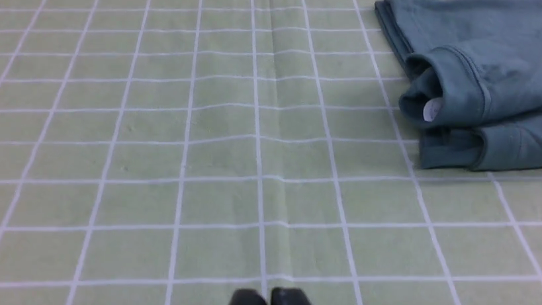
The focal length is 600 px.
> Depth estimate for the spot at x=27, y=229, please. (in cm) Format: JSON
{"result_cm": 32.7}
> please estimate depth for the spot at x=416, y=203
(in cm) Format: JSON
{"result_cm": 35.1}
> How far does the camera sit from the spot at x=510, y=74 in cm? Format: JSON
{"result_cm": 38.3}
